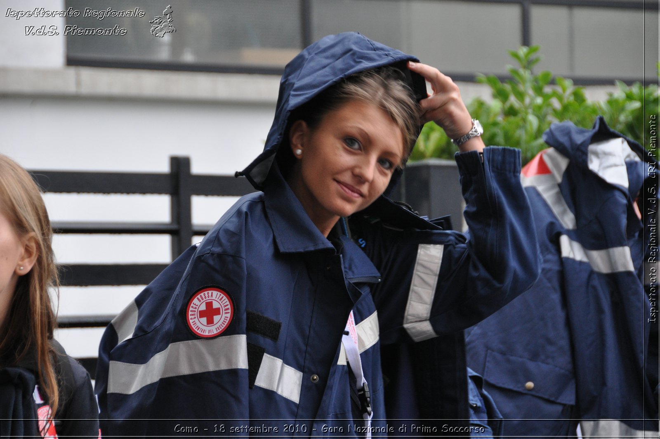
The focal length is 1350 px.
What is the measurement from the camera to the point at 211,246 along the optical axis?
3.36 metres

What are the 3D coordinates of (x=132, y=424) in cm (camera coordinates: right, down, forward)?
(-51, 52, 346)

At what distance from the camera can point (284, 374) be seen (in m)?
3.42

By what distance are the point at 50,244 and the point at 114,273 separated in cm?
351

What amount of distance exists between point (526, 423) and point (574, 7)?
769 cm

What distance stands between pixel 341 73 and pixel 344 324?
2.36 ft

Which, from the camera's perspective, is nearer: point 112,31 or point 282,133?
point 282,133

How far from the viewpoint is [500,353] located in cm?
548

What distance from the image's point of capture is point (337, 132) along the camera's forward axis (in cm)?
378

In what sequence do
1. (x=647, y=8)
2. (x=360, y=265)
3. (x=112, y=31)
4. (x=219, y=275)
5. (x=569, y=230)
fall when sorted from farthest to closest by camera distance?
(x=647, y=8) > (x=112, y=31) > (x=569, y=230) > (x=360, y=265) > (x=219, y=275)

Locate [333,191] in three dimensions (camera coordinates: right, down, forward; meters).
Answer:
(0.01, -0.08, 3.77)

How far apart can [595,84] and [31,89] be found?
551 cm

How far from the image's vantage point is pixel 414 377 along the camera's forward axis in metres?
4.42

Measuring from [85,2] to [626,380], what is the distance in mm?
4828

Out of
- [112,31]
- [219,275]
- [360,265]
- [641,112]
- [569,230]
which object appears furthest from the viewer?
[112,31]

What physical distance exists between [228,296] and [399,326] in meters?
1.07

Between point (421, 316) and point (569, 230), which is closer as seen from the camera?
point (421, 316)

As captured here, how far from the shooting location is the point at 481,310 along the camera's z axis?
166 inches

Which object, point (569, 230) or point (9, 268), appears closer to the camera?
point (9, 268)

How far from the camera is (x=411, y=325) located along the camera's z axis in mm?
4227

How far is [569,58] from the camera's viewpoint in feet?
40.6

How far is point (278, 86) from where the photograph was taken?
35.0 feet

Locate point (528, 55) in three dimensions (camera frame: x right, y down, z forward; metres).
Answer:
(1.16, -0.96, 7.89)
